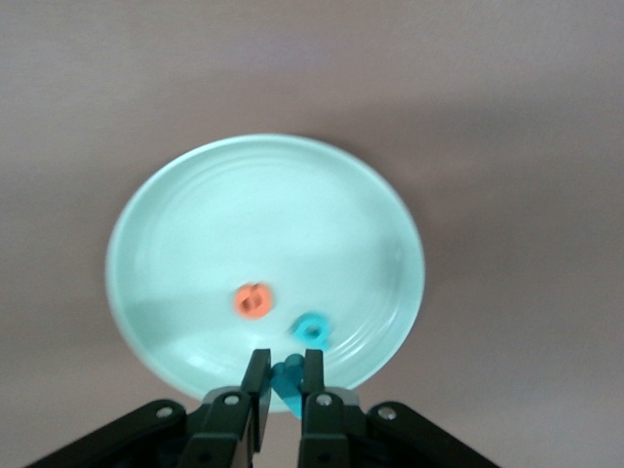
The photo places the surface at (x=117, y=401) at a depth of 30.0 cm.
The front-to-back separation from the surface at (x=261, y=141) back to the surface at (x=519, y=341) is 8.7 cm.
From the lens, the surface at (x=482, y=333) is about 29.3 cm away.
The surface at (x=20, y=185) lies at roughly 23.3 cm from the camera.
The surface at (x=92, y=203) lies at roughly 24.0 cm from the camera.
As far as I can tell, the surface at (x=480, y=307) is 28.4 cm from the camera.
